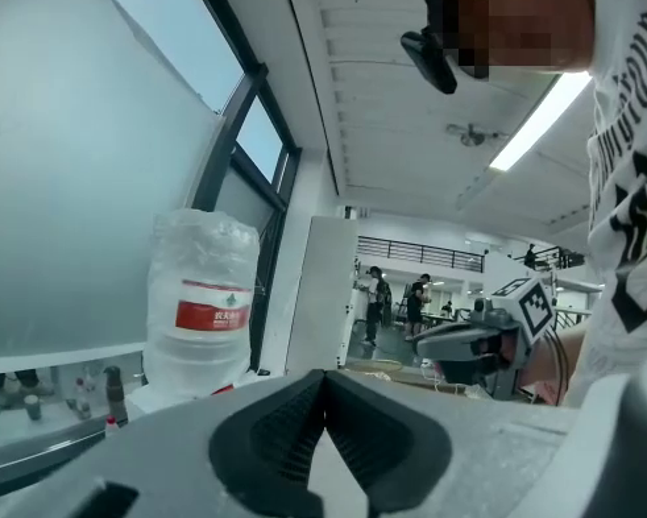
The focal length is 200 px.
[request] depth check: the surface at <303, 339> vs the surface at <222, 202>, which is farther
A) the surface at <222, 202>
B) the surface at <303, 339>
[reply] B)
[request] Of the surface at <219, 285> and the surface at <424, 195>, which sits deeper in the scene?
A) the surface at <424, 195>
B) the surface at <219, 285>
[reply] A)
[request] Report the depth value at the surface at <312, 427>.
A) 0.08 meters
B) 0.11 meters
[reply] A)
[request] What depth does the camera see the surface at <447, 367> at?
A) 1.53 meters
B) 0.42 meters
C) 0.22 meters
D) 0.80 meters
[reply] C)
[request] The surface at <285, 96> — depth?
A) 1.37 meters
B) 0.62 meters
C) 0.28 meters
[reply] A)
